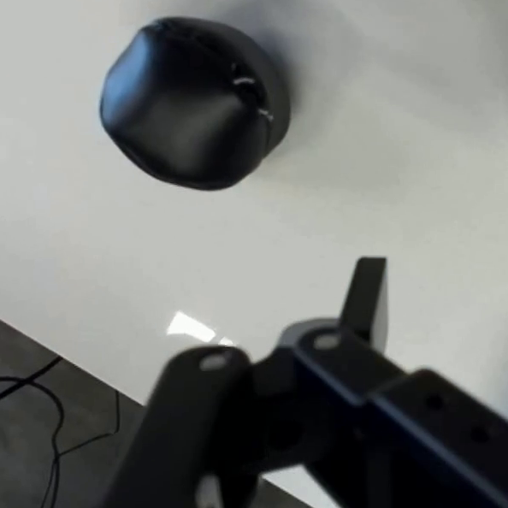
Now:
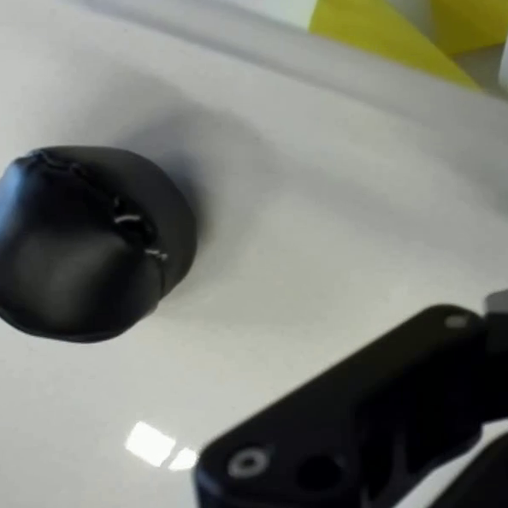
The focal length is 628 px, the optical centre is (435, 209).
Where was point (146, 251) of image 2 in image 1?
[259, 111]
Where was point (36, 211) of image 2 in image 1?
[165, 73]
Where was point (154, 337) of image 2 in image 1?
[251, 195]
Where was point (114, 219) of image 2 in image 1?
[233, 81]
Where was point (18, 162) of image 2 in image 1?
[145, 30]
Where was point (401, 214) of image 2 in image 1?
[471, 90]
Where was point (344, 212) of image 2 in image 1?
[419, 87]
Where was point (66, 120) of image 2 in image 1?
out of view
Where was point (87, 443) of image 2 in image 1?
[196, 284]
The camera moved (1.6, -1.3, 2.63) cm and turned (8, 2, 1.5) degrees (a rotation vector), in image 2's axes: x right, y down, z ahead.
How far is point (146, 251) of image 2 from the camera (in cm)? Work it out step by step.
Same point in image 1: (259, 111)
Lens distortion: small
With the camera's turn undone = (259, 111) rotated by (-8, -2, -1.5) degrees = (236, 204)
Disparity in x = 236 - 146 = 90 px
Pixels from centre = 236 - 435 = -199 px
Depth = (focal length · move right - pixels from centre · move ahead) / disparity = (628 · 1.6 - (-199) · 2.63) / 90 = (1004.8 - (-523.37)) / 90 = 1528.17 / 90 = 17.0 cm
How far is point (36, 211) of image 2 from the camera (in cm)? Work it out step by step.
Same point in image 1: (165, 73)
Lens distortion: small
With the camera's turn undone = (165, 73) rotated by (-8, -2, -1.5) degrees = (142, 169)
Disparity in x = 142 - 36 = 106 px
Pixels from centre = 142 - 435 = -293 px
Depth = (focal length · move right - pixels from centre · move ahead) / disparity = (628 · 1.6 - (-293) · 2.63) / 106 = (1004.8 - (-770.59)) / 106 = 1775.39 / 106 = 16.7 cm
